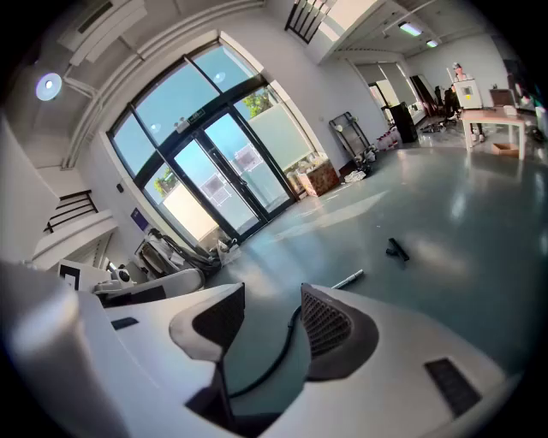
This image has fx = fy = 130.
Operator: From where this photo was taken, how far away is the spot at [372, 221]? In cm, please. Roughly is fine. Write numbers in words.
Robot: one hundred fourteen centimetres
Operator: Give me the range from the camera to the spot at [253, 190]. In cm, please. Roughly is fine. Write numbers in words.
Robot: two hundred sixty-four centimetres
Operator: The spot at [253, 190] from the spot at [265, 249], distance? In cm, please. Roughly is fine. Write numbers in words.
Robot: one hundred twenty-eight centimetres
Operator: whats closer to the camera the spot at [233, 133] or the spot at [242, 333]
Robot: the spot at [242, 333]
